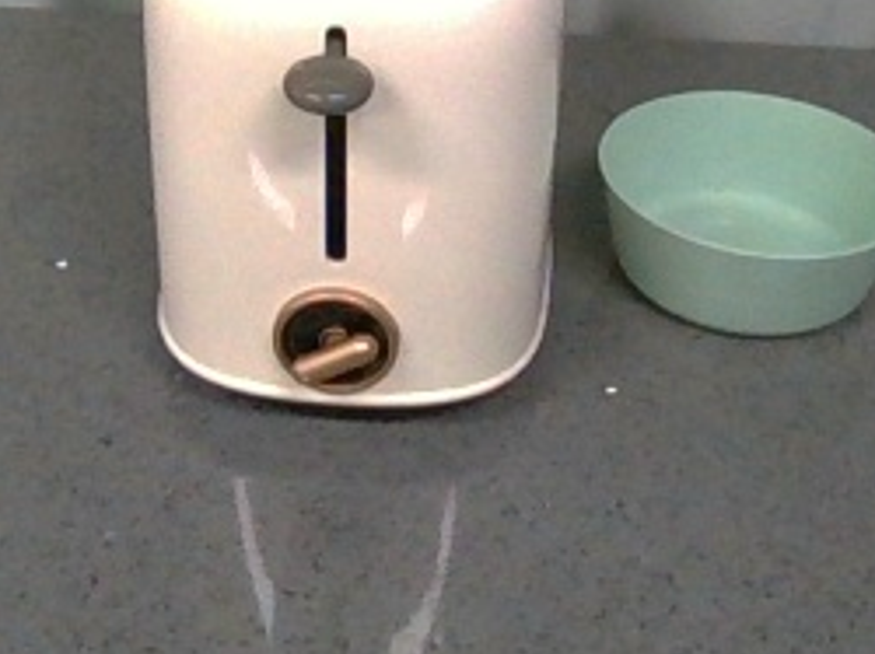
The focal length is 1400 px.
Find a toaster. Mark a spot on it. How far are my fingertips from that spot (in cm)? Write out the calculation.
Where the fingertips would meet: at (509, 499), depth ≈ 10.2 cm
Toaster: at (355, 64), depth ≈ 38.2 cm
Forward = object depth − fingertip depth = 38.2 − 10.2 = 28.0 cm
Right of the fingertips ≈ -1.8 cm
Down from the fingertips ≈ -6.0 cm
Distance = √(forward² + right² + down²) = √(28.0² + (-1.8)² + (-6.0)²) = 28.7 cm
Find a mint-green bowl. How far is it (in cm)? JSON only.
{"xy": [757, 211], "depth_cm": 58.4}
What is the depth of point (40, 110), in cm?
66.1
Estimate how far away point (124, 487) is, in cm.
44.5
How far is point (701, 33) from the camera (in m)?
0.751
